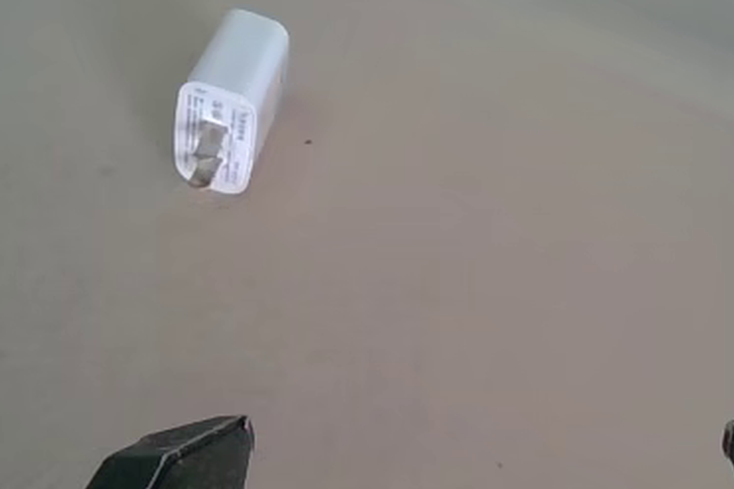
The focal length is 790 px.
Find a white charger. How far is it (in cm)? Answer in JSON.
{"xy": [231, 91], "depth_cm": 24.2}
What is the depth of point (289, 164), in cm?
27.9
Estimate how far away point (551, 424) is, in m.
0.248
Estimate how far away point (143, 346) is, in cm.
21.9
